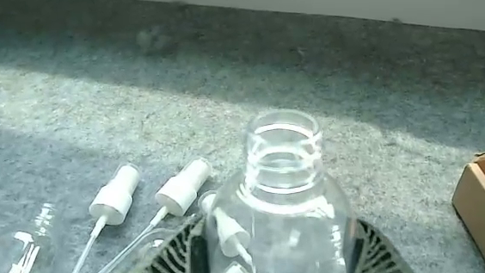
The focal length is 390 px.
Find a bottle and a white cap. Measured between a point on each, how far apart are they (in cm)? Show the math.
Bottle: at (279, 218), depth ≈ 10.8 cm
White cap: at (112, 202), depth ≈ 25.3 cm
Gap across the image ≈ 10.8 cm
Depth gap = 25.3 - 10.8 = 14.5 cm
Straight-line distance = √(gap across the image² + depth gap²) = √(10.8² + 14.5²) = 18.1 cm
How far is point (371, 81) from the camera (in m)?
0.35
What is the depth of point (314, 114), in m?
0.33
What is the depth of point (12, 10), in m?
0.47
